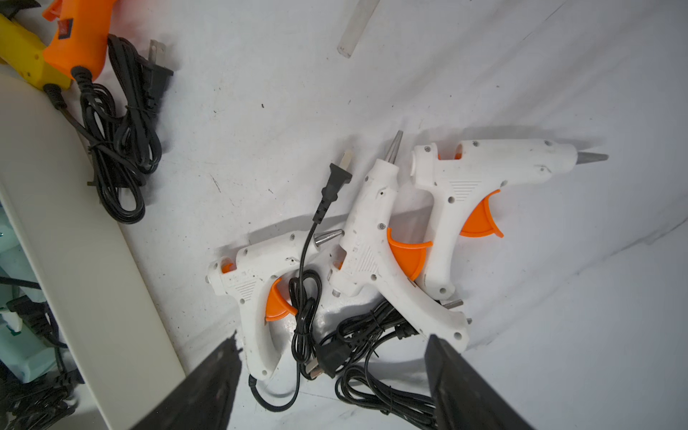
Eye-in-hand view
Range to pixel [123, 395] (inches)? Depth: 7.7 in.
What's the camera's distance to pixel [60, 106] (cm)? Roughly 21.7 cm from the viewpoint.
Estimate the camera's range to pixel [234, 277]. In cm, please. Roughly 20.6 cm from the viewpoint.
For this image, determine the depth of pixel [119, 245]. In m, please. 0.235 m from the camera.
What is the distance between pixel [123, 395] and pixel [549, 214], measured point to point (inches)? They're about 14.4 in apart.
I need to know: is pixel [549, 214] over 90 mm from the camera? yes
